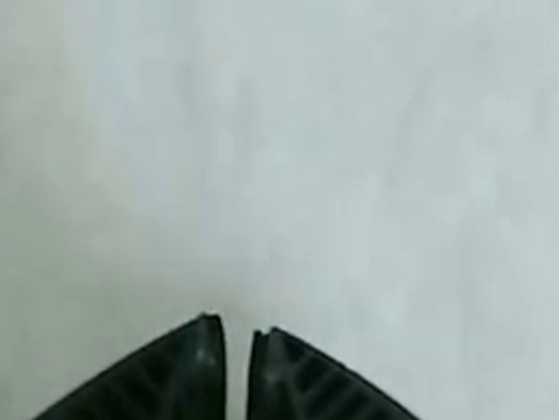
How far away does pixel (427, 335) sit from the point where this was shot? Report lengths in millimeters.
135 millimetres

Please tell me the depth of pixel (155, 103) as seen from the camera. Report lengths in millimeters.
140 millimetres

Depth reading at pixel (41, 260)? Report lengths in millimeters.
140 millimetres

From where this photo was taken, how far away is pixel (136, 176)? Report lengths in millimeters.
140 millimetres

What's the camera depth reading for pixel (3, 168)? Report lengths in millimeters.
141 millimetres

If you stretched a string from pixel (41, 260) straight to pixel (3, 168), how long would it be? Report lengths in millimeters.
15 millimetres

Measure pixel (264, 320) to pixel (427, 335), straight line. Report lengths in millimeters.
23 millimetres

